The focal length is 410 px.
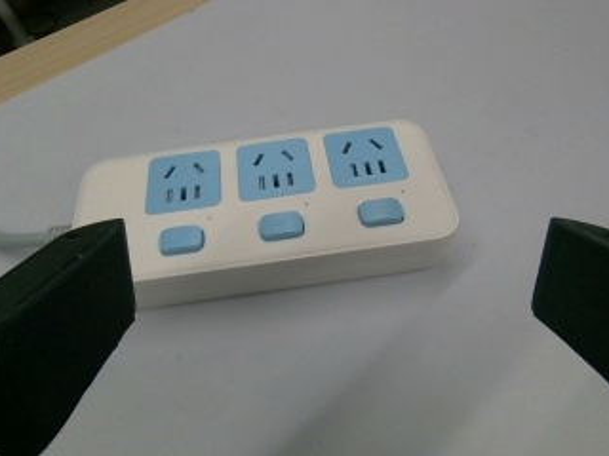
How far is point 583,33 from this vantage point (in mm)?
283

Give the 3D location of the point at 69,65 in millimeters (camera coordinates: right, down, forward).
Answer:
(-190, -131, 328)

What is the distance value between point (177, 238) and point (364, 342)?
90 millimetres

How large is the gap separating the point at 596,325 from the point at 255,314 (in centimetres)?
13.2

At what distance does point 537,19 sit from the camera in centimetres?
29.4

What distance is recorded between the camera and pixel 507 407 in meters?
0.157

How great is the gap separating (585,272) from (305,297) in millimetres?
122

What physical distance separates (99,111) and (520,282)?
26.4cm

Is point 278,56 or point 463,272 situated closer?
point 463,272

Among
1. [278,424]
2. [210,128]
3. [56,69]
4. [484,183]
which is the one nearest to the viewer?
[278,424]

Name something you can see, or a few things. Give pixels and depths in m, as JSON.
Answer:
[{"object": "strip", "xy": [269, 202], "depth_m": 0.181}]

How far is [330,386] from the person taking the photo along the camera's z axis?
0.541 ft

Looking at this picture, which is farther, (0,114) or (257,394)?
(0,114)

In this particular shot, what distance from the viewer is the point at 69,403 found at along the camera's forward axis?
0.071 m

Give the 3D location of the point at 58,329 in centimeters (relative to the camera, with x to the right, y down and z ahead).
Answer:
(-4.1, 1.7, 6.8)

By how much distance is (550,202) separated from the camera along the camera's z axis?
209 millimetres

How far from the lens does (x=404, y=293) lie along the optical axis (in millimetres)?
186

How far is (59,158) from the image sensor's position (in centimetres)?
24.4
